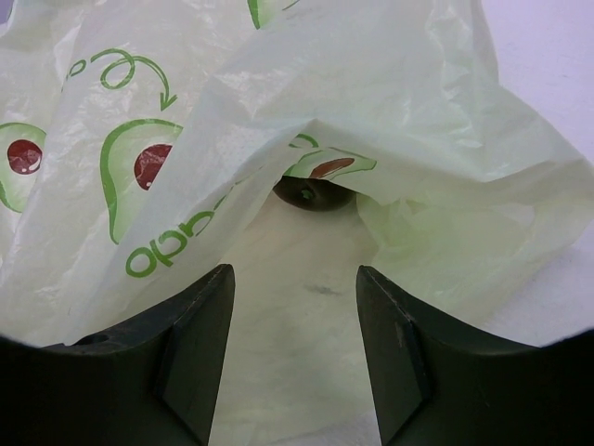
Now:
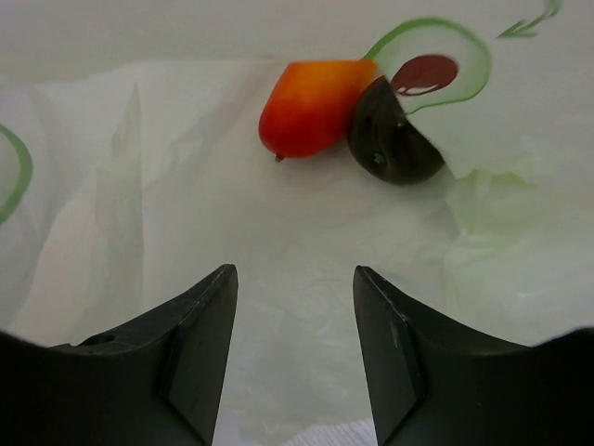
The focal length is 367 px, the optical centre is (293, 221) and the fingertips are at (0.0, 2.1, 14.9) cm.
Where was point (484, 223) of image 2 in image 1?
[402, 236]
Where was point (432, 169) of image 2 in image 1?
[348, 196]
